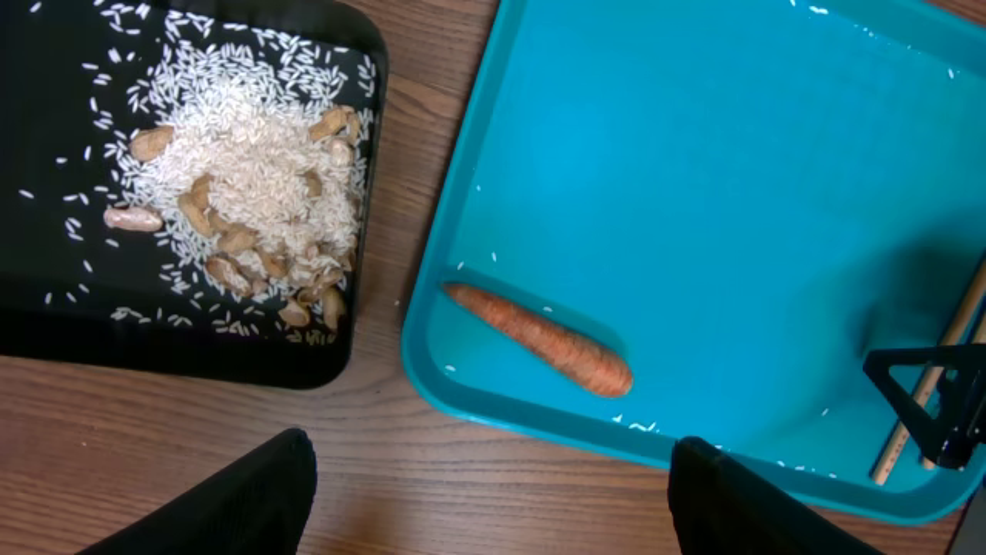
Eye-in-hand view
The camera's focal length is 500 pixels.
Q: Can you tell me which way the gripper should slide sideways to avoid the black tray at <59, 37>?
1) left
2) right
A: 2
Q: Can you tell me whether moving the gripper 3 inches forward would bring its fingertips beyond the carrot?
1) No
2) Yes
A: 1
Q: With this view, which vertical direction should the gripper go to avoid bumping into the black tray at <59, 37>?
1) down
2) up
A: 1
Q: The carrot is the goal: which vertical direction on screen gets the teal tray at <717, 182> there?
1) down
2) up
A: 1
